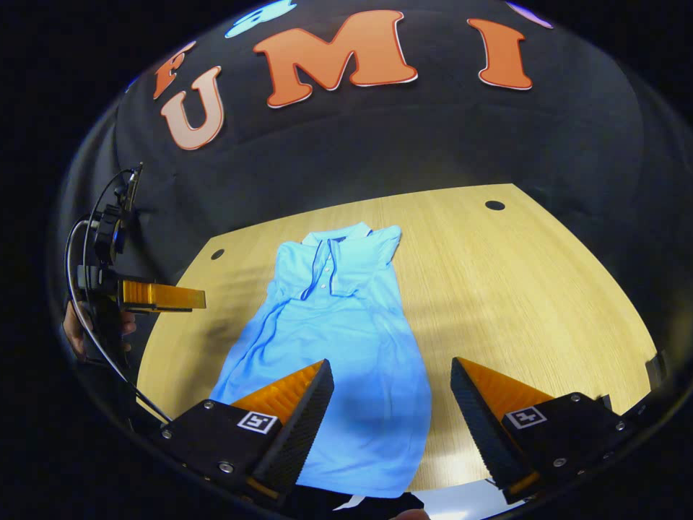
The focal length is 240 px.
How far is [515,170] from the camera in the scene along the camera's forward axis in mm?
506

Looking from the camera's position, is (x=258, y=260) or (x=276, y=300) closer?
(x=276, y=300)

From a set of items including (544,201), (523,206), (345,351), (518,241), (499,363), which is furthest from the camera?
(544,201)

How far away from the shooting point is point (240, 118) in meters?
0.449

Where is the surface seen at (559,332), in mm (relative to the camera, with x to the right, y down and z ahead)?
(285, 113, 201)

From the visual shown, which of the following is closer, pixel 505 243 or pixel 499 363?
pixel 499 363

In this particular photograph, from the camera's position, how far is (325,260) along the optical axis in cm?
47.4

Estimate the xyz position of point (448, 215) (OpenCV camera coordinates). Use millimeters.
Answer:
(237, -121, 501)

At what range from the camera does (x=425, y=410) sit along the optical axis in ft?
0.652

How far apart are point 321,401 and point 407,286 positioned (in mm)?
284

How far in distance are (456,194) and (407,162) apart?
0.172m

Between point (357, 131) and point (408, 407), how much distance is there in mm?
613

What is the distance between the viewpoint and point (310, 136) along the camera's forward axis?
0.501 m

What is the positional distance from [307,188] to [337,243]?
0.870ft

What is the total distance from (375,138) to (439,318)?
0.485 meters

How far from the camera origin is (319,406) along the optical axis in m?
0.107

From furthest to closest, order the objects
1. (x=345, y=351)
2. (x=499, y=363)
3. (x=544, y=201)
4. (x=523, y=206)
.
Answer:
(x=544, y=201) → (x=523, y=206) → (x=345, y=351) → (x=499, y=363)

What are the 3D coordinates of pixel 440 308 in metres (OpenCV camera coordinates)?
(0.135, 0.081, 0.311)

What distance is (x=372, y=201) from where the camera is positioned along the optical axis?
2.157ft

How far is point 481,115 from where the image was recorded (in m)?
0.392

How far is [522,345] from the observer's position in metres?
0.217

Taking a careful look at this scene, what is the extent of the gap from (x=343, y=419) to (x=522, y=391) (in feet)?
0.736

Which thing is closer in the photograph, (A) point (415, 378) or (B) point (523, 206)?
(A) point (415, 378)
